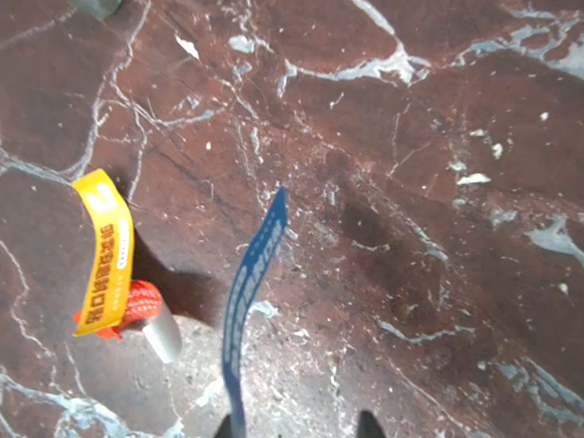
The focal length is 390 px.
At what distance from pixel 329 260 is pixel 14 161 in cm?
17.4

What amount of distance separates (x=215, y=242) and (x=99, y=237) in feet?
0.198

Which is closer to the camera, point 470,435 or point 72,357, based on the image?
point 470,435

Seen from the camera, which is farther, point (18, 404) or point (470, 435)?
point (18, 404)

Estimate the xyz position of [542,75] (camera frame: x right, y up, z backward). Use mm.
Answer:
(102, 55, -156)

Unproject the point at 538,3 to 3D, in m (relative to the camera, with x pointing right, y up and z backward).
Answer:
(0.102, 0.083, -0.158)

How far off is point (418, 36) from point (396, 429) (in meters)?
0.155

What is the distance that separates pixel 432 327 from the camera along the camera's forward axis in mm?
160

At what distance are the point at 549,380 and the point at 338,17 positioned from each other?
0.166 metres

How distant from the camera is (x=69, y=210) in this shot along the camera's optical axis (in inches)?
7.83

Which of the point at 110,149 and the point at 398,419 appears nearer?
the point at 398,419

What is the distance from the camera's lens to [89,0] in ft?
0.661

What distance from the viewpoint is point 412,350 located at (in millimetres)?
162

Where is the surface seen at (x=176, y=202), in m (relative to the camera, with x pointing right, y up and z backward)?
(-0.055, 0.007, -0.187)

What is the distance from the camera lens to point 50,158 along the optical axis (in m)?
0.203

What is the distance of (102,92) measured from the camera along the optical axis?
0.651ft

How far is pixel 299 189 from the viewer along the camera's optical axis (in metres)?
0.175

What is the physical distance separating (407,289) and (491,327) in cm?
3.5

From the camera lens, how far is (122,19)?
0.650 feet

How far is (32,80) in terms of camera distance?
0.681ft
